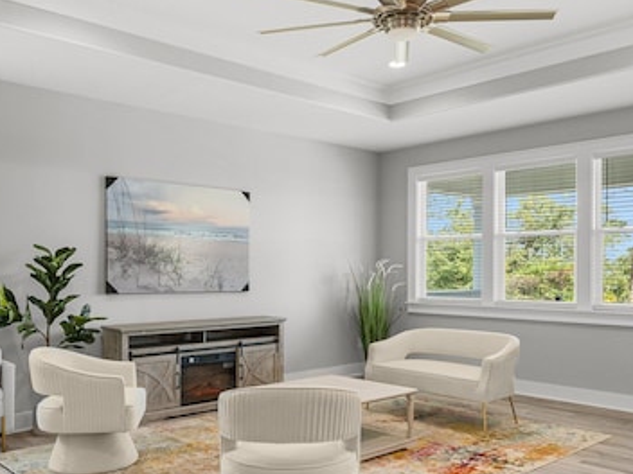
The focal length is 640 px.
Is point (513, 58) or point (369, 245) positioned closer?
point (513, 58)

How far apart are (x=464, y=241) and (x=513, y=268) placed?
0.67m

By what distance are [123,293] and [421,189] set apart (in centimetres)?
369

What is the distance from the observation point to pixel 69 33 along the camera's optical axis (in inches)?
168

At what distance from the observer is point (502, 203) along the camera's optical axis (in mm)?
6807

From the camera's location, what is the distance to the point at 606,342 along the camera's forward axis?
19.2 feet

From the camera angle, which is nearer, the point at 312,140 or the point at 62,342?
the point at 62,342

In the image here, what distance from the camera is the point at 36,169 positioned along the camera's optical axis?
17.1 feet

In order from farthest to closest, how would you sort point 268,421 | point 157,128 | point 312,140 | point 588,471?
point 312,140 > point 157,128 > point 588,471 > point 268,421

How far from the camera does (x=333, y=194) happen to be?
748 centimetres

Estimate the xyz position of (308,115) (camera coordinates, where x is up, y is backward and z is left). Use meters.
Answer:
(1.14, -6.14, 0.08)

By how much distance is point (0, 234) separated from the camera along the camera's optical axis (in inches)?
197

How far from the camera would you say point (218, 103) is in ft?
18.6

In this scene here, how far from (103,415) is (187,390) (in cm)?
173

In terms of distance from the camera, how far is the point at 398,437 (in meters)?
4.61

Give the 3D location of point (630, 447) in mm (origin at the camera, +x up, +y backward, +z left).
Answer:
(-1512, -4458, -2245)

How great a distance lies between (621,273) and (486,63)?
90.7 inches

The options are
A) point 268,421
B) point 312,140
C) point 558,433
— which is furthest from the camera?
point 312,140

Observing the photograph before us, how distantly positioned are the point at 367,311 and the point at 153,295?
8.52 ft

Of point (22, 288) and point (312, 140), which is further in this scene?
point (312, 140)

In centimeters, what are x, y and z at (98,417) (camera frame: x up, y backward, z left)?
(-110, -380, 132)

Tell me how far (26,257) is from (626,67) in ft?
15.8

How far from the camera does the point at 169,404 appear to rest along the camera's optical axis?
534cm
